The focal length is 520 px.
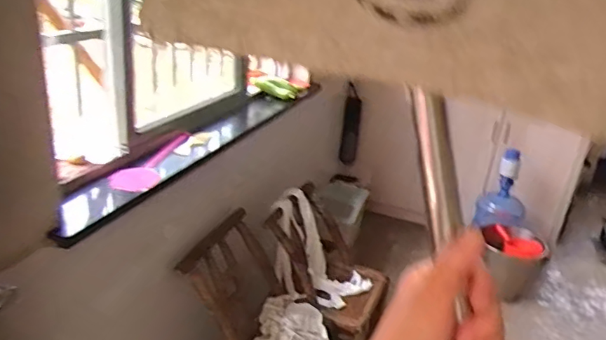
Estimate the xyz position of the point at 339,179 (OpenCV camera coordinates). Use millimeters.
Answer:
(196, 55, 2841)

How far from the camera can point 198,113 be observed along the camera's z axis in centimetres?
171.0

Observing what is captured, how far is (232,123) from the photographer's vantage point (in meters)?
1.852

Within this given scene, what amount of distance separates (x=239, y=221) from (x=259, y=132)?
34.7 cm

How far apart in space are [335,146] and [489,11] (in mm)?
2444

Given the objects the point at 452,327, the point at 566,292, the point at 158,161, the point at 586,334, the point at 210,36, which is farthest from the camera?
the point at 566,292

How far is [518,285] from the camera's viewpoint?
2.385 m

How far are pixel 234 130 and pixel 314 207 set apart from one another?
0.432m

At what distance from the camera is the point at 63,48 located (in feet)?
4.116

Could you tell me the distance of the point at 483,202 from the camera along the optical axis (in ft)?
8.798

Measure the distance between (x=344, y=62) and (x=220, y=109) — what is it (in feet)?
5.098

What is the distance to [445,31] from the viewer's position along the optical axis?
280 mm

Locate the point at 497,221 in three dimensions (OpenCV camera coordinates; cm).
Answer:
(97.6, 25.8, 261.3)

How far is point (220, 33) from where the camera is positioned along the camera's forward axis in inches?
13.04

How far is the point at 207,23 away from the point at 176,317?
1236 mm

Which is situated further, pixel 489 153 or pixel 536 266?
pixel 489 153

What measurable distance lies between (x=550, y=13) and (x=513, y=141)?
2580 millimetres

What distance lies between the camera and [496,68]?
0.922ft

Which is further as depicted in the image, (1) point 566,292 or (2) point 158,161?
(1) point 566,292

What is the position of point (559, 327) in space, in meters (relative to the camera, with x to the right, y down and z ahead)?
(1.152, 0.707, 2.326)

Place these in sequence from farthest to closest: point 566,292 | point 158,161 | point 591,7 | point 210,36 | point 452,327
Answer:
point 566,292, point 158,161, point 210,36, point 452,327, point 591,7

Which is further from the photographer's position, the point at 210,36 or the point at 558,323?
the point at 558,323

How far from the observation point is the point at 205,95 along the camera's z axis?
1908 millimetres
